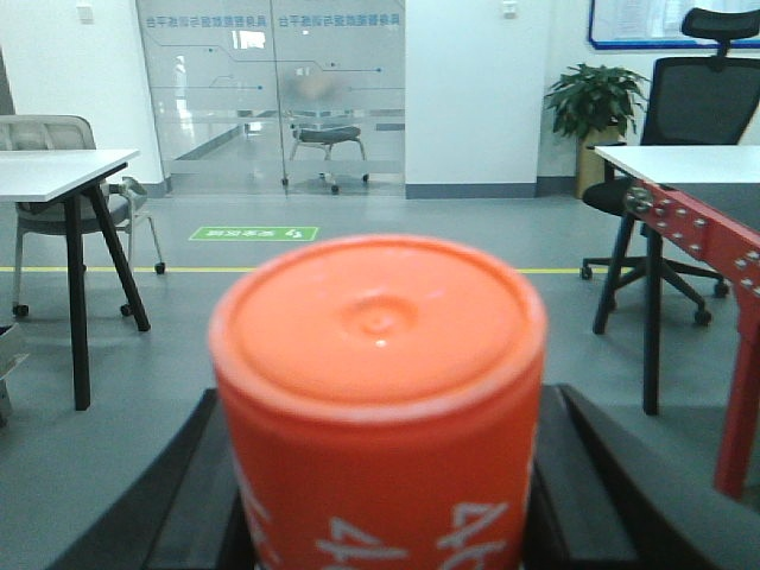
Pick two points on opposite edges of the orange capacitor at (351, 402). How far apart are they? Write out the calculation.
Real span ≈ 4.1 cm
Edge pixels: (221, 402), (539, 402)
Span in the image = 539 − 221 = 318 px
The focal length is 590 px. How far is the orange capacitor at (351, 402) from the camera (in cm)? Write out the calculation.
Distance from the camera = focal length × real span ÷ span in the image = 590 × 4.1 ÷ 318 = 7.6 cm
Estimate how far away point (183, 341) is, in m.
2.416
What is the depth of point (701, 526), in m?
0.067
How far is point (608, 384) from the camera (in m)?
2.071
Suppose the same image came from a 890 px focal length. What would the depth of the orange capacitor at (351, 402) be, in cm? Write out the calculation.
Distance from the camera = focal length × real span ÷ span in the image = 890 × 4.1 ÷ 318 = 11.5 cm
